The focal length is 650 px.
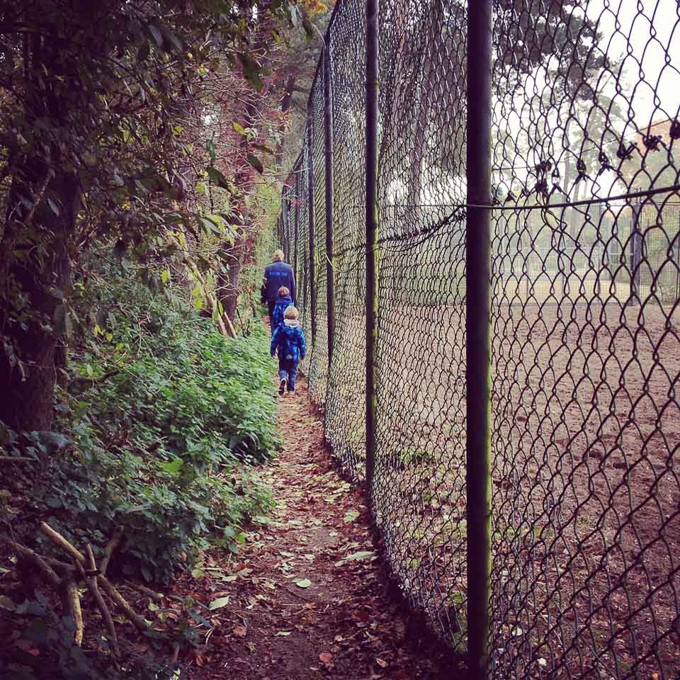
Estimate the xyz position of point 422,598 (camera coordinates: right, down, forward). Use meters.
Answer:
(0.39, 1.23, 3.10)

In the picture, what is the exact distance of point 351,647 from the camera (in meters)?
3.13

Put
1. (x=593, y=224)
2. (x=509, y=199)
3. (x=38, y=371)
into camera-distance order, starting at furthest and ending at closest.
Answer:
(x=38, y=371)
(x=509, y=199)
(x=593, y=224)

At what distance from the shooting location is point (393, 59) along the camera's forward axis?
390cm

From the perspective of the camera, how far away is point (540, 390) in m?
1.96

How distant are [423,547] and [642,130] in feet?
8.50

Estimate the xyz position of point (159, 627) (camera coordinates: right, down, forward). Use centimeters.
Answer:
(-90, 142, 324)

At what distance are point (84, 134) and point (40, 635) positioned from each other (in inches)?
81.2

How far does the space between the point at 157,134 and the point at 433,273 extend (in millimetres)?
1695

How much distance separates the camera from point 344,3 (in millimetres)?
5582

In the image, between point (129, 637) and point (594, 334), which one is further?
point (129, 637)

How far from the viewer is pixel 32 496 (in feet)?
10.5

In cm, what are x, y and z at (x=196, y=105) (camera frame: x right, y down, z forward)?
(-126, -207, 577)

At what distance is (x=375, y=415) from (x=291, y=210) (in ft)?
48.5

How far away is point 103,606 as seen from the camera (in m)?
2.95

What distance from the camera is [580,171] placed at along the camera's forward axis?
1.58 m

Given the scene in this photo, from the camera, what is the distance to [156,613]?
339 cm

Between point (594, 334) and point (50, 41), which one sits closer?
point (594, 334)

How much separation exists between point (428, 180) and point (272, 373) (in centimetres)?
802

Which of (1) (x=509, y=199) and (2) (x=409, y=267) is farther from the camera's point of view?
(2) (x=409, y=267)

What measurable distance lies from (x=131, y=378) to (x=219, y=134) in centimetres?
422

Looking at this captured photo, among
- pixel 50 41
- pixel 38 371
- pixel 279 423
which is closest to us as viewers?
pixel 50 41

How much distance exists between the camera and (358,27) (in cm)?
510
